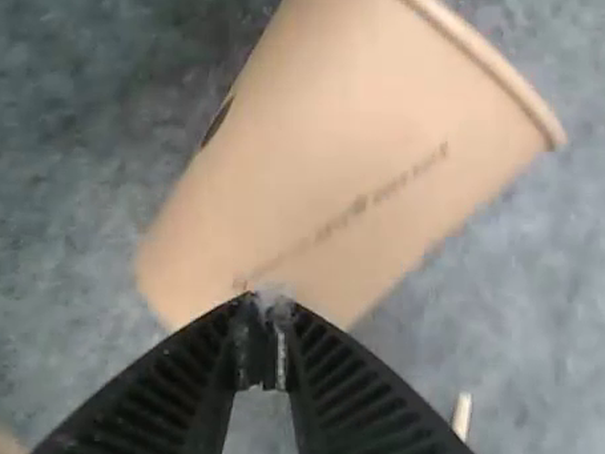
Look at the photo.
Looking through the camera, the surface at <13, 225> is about 172 mm away.
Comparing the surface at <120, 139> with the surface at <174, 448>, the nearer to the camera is the surface at <174, 448>.
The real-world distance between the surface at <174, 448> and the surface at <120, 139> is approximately 106 mm.
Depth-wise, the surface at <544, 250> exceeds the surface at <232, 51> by 44 mm.
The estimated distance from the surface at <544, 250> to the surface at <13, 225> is 175 mm.
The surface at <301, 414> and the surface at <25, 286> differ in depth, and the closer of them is the surface at <301, 414>.
